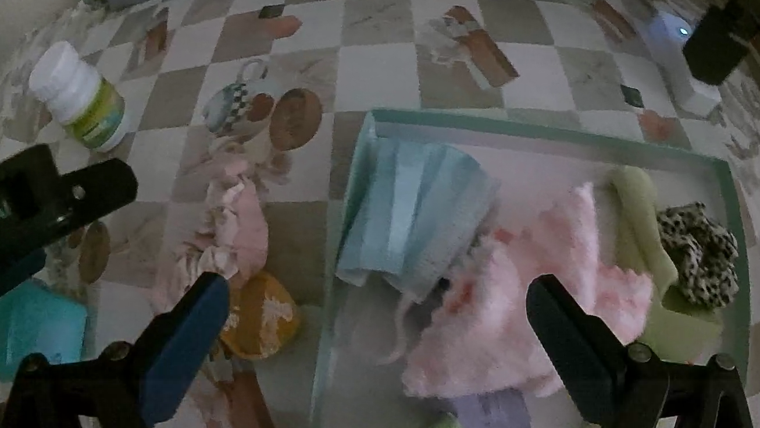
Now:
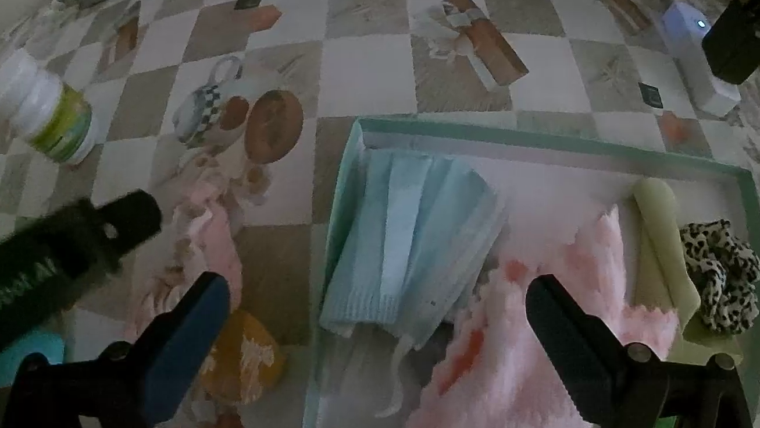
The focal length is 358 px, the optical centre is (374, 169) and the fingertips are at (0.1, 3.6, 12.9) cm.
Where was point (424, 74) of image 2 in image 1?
[426, 77]
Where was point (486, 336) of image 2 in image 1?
[477, 283]
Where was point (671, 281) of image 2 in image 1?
[647, 253]
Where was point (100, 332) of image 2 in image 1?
[125, 302]
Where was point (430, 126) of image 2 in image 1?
[432, 117]
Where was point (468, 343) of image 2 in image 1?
[462, 291]
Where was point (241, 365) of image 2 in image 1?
[261, 321]
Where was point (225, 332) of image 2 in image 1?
[248, 293]
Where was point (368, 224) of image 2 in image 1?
[378, 196]
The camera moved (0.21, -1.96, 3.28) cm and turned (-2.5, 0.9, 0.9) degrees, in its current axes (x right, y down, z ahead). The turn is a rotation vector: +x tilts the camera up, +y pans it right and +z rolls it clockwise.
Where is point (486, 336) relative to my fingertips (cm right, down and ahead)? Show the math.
Match in image 1: (477, 283)
Lens distortion: too large to triangulate
Estimated depth ≈ 12.0 cm
Right of the camera ≈ 4.2 cm
Down from the camera ≈ 6.3 cm
From the fingertips = (right, down, depth) - fingertips = (4.2, 6.3, 12.0) - (0.1, 3.6, 12.9) = (4.1, 2.7, -0.9) cm
If I closed now, would that point be between the fingertips? no
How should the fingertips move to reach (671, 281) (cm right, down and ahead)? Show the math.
Match in image 1: (647, 253)
Lens distortion: too large to triangulate
Estimated depth ≈ 13.7 cm
Right of the camera ≈ 16.1 cm
Down from the camera ≈ 6.0 cm
From the fingertips = (right, down, depth) - fingertips = (16.1, 6.0, 13.7) - (0.1, 3.6, 12.9) = (16.0, 2.4, 0.8) cm
If I closed now, would that point be between the fingertips? no
